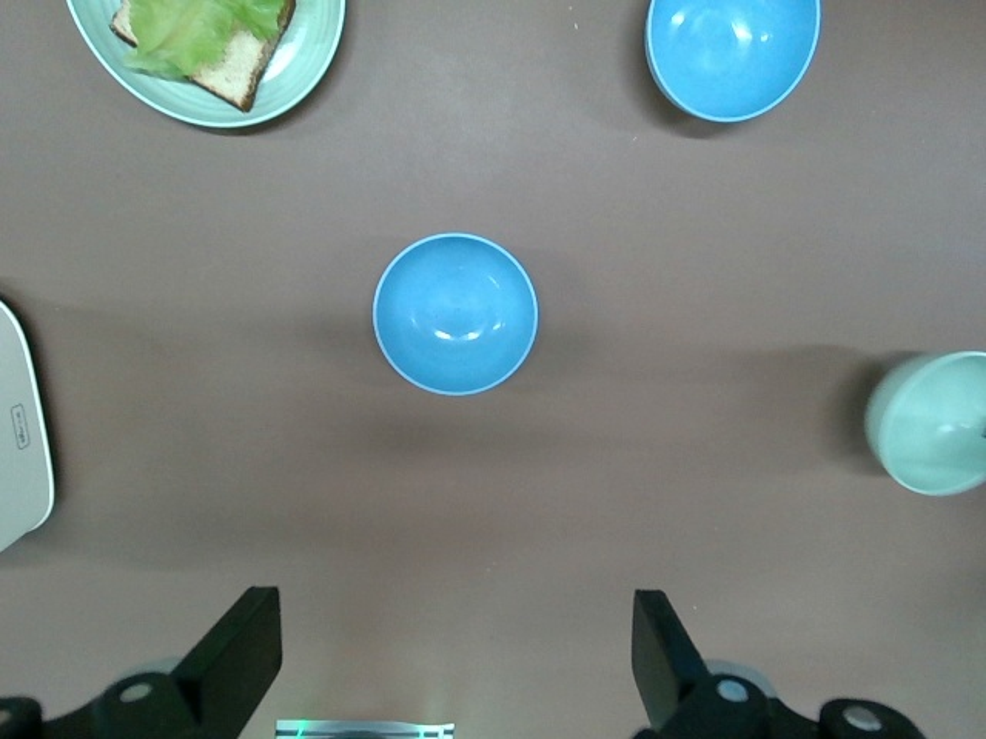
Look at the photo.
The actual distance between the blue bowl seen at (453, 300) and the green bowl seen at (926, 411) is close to 48.7 centimetres.
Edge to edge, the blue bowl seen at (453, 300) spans 13.5 centimetres.
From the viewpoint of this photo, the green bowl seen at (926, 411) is 59.6 centimetres away.
